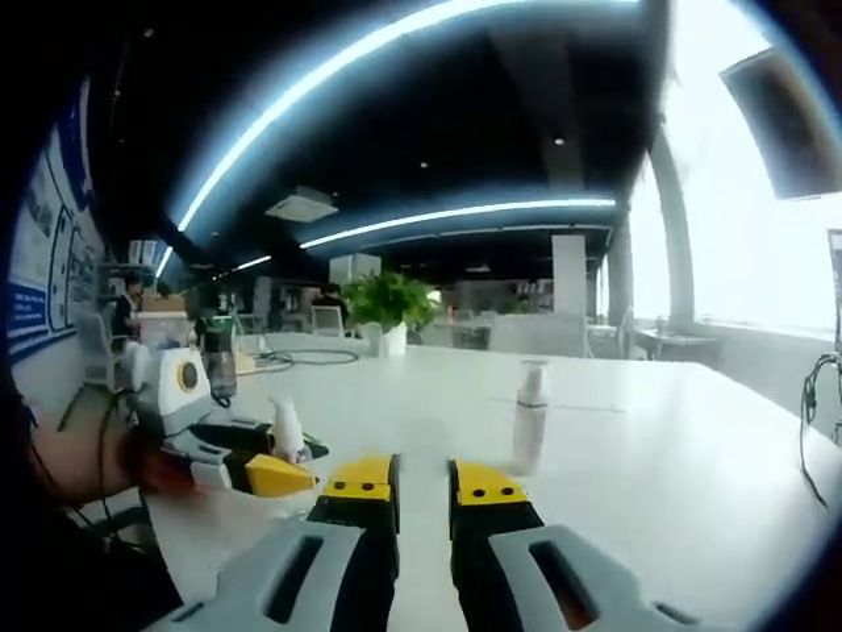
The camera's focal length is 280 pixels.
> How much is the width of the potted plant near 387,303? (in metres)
0.273 m
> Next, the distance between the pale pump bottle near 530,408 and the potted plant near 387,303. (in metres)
0.747 m
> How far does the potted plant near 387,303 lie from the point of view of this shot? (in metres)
0.946 m
